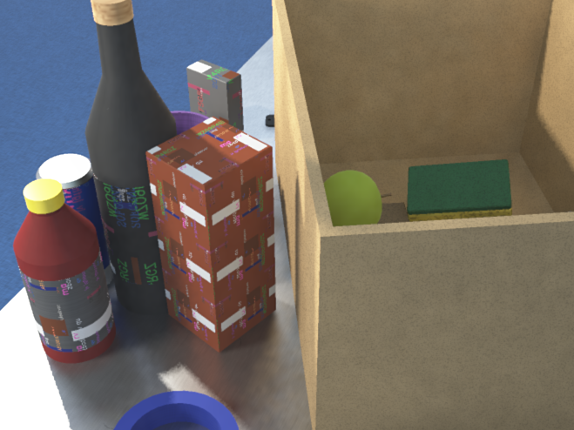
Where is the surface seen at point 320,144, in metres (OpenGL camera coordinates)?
(0.039, 0.082, -0.917)

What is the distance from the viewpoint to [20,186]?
1.962 meters

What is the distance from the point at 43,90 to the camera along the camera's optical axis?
2349 millimetres

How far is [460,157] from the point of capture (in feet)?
3.095

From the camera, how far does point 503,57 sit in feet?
2.853

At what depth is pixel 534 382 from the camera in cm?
59.8

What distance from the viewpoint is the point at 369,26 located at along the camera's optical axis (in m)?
0.832

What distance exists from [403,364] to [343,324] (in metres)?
0.064

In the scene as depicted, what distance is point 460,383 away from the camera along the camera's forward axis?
0.592 m

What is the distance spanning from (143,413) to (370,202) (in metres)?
0.263

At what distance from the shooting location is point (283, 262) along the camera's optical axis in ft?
2.632

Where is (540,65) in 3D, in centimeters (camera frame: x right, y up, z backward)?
(27.7, 16.3, -87.1)

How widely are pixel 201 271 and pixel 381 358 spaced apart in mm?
175

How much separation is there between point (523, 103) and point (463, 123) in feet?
0.226
